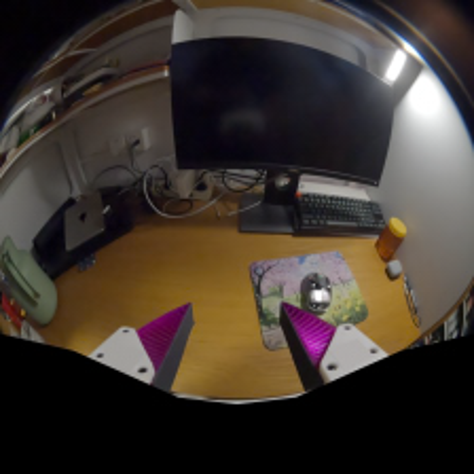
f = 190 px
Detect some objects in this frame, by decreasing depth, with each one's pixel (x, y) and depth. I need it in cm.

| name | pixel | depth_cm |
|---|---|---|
| black keyboard | [314, 212] | 50.1 |
| floral mouse pad | [278, 280] | 41.2 |
| orange pill bottle | [394, 231] | 39.2 |
| silver computer mouse | [316, 290] | 35.2 |

